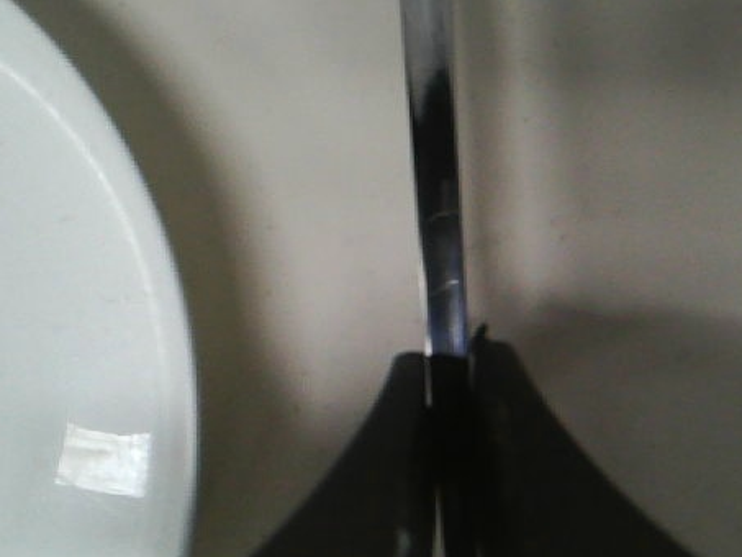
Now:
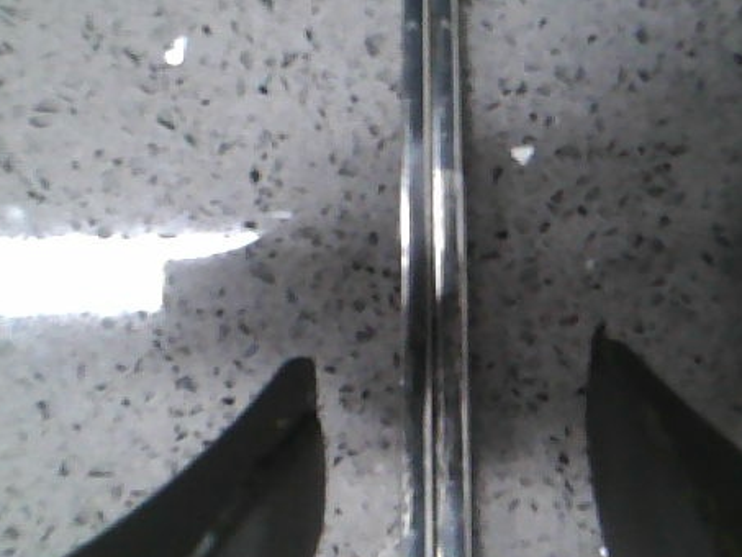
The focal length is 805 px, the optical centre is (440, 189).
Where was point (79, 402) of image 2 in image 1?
out of view
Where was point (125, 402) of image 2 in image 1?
out of view
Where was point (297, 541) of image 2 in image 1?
on the gripper
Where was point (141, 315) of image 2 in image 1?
out of view
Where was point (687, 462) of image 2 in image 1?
on the gripper
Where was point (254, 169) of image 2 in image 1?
out of view
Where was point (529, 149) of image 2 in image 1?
out of view
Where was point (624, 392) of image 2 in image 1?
on the gripper
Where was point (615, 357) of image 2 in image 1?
on the gripper
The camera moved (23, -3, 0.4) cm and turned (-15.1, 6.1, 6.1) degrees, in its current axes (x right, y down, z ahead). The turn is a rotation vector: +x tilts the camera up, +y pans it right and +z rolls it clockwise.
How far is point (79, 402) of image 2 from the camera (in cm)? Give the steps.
Match in image 1: out of view, so can't triangulate
Depth by eye ≈ 13.8 cm
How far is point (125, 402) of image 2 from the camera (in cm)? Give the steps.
Match in image 1: out of view, so can't triangulate
Depth by eye ≈ 13.8 cm
